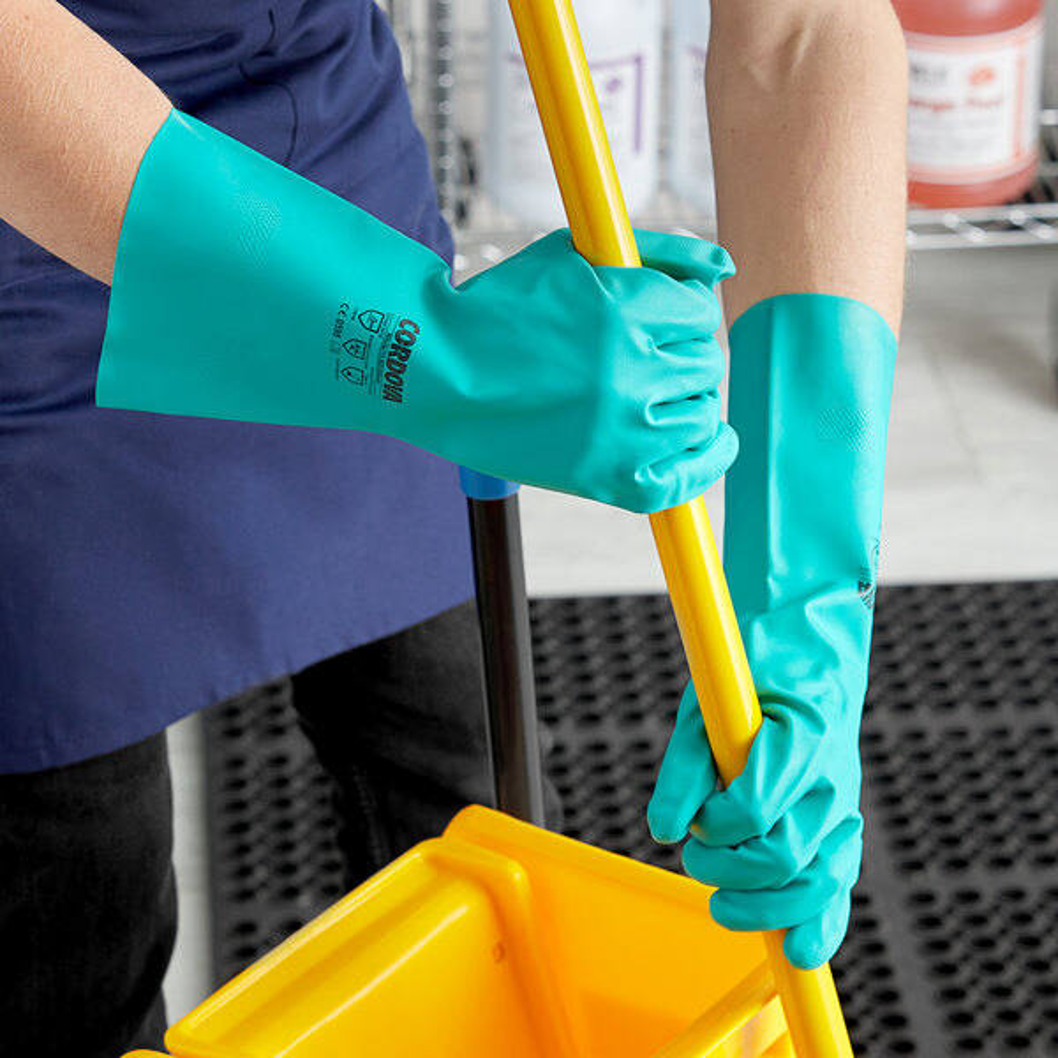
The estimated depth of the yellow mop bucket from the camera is 118 centimetres.
